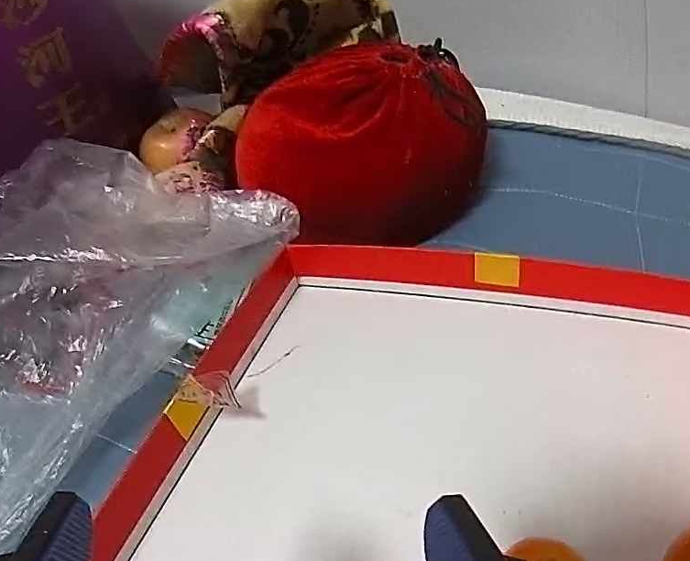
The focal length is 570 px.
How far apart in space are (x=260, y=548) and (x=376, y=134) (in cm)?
23.8

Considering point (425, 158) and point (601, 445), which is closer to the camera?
point (601, 445)

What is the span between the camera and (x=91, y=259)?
297 mm

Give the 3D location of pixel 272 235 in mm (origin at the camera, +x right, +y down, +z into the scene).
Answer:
(-42, -27, 331)

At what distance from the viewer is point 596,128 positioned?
41.5 centimetres

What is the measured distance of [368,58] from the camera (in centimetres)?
36.9

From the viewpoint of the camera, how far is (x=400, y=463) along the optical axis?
235 millimetres

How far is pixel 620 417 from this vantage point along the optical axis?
0.234m

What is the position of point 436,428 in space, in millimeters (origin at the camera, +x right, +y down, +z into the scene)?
(43, 66, 248)

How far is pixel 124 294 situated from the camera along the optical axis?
0.306 metres

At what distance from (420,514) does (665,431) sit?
0.122 meters

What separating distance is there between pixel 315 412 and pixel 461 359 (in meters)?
0.078

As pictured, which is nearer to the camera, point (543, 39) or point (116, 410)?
point (116, 410)

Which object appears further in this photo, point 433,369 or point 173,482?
point 433,369

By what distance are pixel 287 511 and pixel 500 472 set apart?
9.3cm

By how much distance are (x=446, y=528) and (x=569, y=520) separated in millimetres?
132

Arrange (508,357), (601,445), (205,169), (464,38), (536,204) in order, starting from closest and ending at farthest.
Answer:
1. (601,445)
2. (508,357)
3. (536,204)
4. (205,169)
5. (464,38)

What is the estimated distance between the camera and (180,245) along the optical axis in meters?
0.314

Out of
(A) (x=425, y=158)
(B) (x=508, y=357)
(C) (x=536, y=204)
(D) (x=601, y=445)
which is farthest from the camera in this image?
(C) (x=536, y=204)

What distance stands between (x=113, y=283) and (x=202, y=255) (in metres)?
0.057

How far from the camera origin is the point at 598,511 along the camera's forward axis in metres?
0.201

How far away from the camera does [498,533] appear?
20.2cm

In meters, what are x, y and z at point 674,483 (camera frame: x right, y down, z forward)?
(0.147, 0.080, 0.202)
